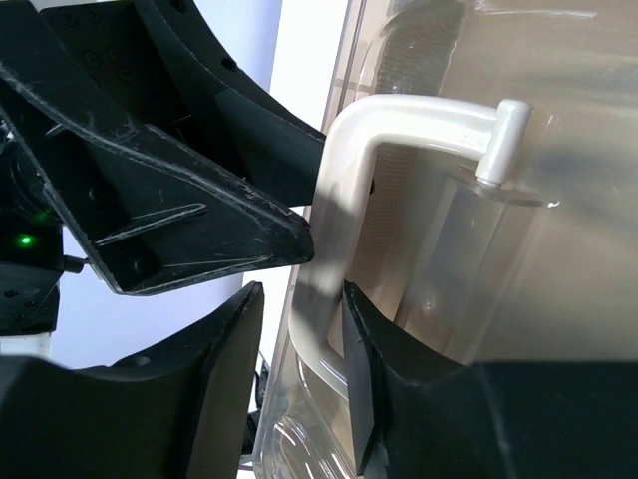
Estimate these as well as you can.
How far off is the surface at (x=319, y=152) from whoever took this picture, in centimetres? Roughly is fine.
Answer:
15 centimetres.
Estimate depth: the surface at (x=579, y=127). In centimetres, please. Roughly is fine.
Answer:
15 centimetres.
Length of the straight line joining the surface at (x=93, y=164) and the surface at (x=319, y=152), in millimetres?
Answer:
80 millimetres.
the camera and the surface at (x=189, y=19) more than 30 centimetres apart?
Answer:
No.
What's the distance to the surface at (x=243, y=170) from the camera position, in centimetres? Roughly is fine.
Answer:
17 centimetres.
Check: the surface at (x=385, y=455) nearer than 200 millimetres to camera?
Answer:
Yes.
